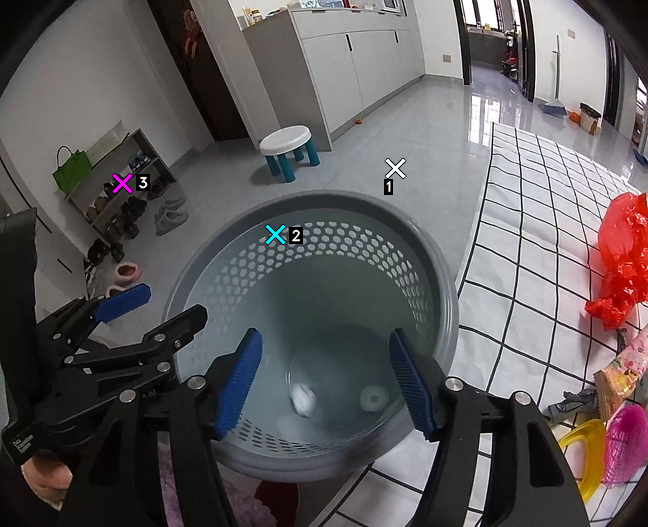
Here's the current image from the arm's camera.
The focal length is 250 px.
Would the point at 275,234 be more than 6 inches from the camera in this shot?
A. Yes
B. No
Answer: A. Yes
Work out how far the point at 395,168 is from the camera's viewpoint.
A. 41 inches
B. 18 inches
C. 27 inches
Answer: A. 41 inches
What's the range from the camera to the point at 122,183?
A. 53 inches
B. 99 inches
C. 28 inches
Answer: A. 53 inches
